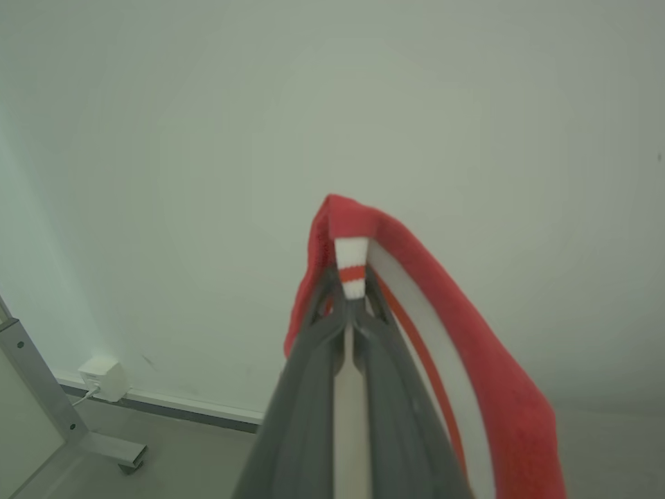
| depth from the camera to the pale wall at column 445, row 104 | 402mm. |
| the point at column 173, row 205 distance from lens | 548mm. |
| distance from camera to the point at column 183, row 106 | 484mm. |
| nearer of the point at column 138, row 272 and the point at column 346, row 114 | The point at column 346, row 114. |
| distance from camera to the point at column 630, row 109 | 355mm. |
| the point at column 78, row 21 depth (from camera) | 475mm. |
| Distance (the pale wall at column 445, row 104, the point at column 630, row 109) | 197mm. |
